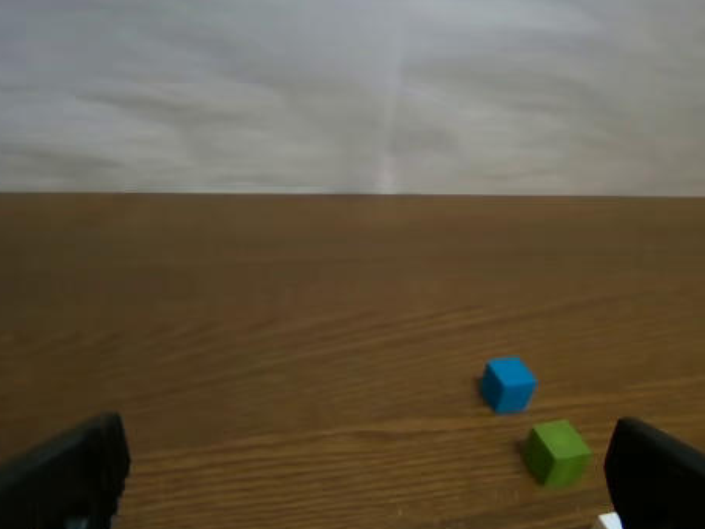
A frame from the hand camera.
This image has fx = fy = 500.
distance from camera to point (526, 122) (m): 0.68
distance from camera to point (471, 141) (m): 0.68
distance from camera to the pale wall at (372, 77) (m): 0.60
distance from camera to point (286, 85) (m): 0.58
distance from camera to point (600, 364) (m): 0.41
distance from camera to point (159, 438) (m): 0.30
